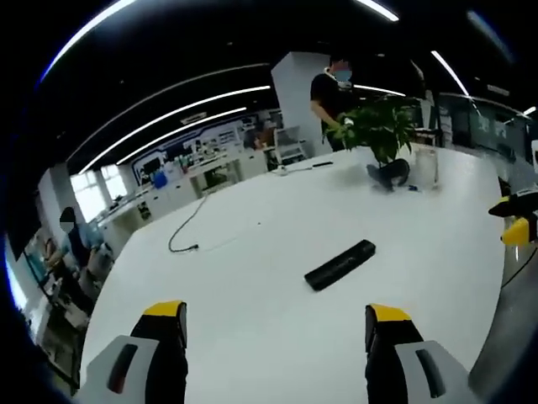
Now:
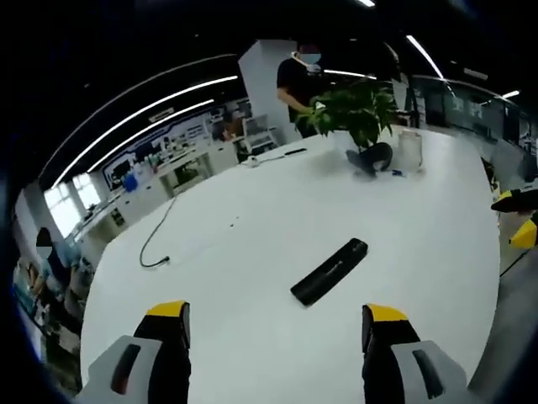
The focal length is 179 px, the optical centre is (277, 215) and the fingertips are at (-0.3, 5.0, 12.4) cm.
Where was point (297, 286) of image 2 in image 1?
[310, 274]
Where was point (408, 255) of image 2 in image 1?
[413, 259]
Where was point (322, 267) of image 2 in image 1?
[334, 260]
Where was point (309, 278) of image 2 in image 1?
[321, 268]
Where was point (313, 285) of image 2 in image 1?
[325, 275]
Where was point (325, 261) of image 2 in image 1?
[338, 256]
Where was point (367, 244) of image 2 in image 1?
[375, 245]
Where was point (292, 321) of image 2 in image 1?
[302, 303]
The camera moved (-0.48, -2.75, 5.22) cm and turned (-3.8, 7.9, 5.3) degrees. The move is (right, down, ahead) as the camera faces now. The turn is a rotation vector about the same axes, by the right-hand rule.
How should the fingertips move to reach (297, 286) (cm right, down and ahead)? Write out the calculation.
In image 1: (310, 274)
Lens distortion: small
Corrected for the turn = (310, 274) rotated by (3.8, -7.9, -5.3) degrees = (289, 258)
Parallax in y = 258 - 286 = -28 px
Pixels from centre = 258 - 215 = 43 px
Depth = (focal length * move down - pixels from centre * move ahead) / parallax = (179 * (-2.75) - 43 * 5.22) / (-28) = (-492.25 - 224.46) / (-28) = -716.71 / (-28) = 25.6 cm
Right of the camera: about 3.0 cm
Down from the camera: about 10.9 cm
Offset = (right, down, depth) - fingertips = (3.0, 10.9, 25.6) - (-0.3, 5.0, 12.4) = (3.3, 5.9, 13.2) cm
Is that point where the fingertips would close? no
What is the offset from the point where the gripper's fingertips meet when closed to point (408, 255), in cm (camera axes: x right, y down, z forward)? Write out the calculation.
In image 1: (413, 259)
Lens distortion: too large to triangulate
Estimated depth: about 24.1 cm
Right of the camera: about 22.7 cm
Down from the camera: about 7.0 cm
Offset = (right, down, depth) - fingertips = (22.7, 7.0, 24.1) - (-0.3, 5.0, 12.4) = (23.0, 2.0, 11.7) cm
Is that point where the fingertips would close? no
